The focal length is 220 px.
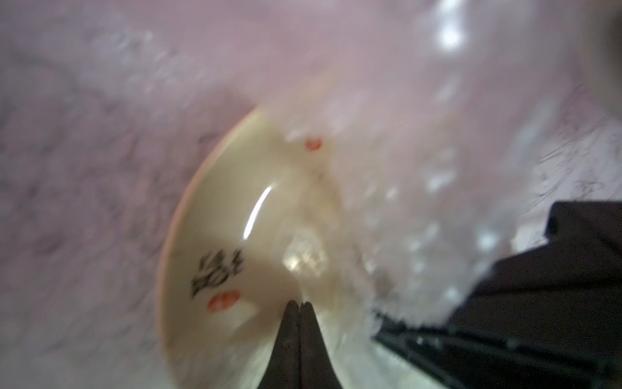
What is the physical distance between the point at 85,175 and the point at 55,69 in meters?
0.030

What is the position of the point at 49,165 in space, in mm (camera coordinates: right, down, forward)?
(-78, -7, 67)

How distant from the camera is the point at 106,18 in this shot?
0.217 feet

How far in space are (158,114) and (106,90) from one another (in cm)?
1.5

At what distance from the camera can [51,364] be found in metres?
0.075

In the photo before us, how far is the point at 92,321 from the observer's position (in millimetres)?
77

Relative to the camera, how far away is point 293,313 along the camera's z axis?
8.4 centimetres

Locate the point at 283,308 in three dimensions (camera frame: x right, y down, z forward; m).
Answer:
(-0.008, 0.046, 0.091)

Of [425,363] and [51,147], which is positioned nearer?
[51,147]

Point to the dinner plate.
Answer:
(235, 216)

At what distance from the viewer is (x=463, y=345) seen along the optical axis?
7.6cm

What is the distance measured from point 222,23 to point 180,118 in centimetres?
3.5

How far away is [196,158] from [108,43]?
1.58 inches

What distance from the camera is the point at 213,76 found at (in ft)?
0.256

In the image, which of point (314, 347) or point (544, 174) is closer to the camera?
point (314, 347)

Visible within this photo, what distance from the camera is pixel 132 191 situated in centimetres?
7.6

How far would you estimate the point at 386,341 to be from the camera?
0.096m

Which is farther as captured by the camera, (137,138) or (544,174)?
(544,174)
